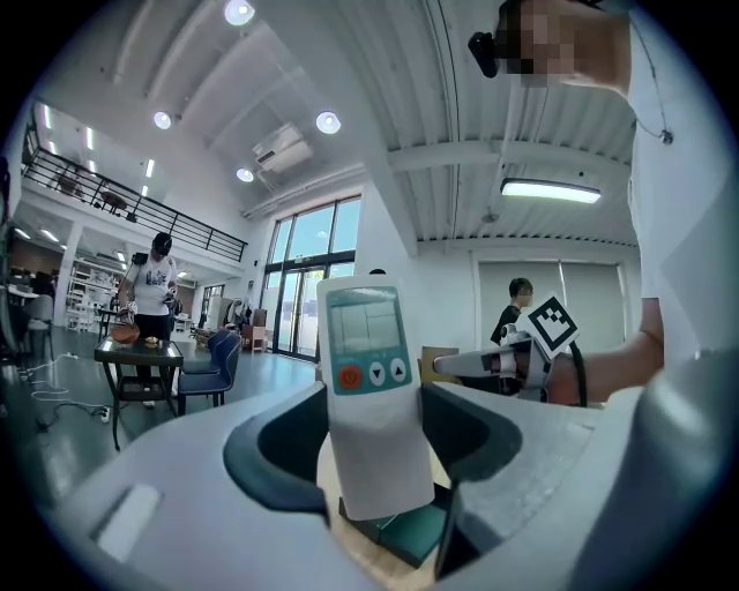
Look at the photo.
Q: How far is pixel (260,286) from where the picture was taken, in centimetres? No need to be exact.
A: 467
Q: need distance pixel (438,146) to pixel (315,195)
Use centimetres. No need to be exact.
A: 399
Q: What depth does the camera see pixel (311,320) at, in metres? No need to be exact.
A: 4.00
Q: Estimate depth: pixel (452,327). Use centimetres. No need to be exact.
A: 273
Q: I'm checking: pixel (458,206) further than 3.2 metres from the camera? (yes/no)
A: No.
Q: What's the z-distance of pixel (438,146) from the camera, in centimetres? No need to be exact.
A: 118
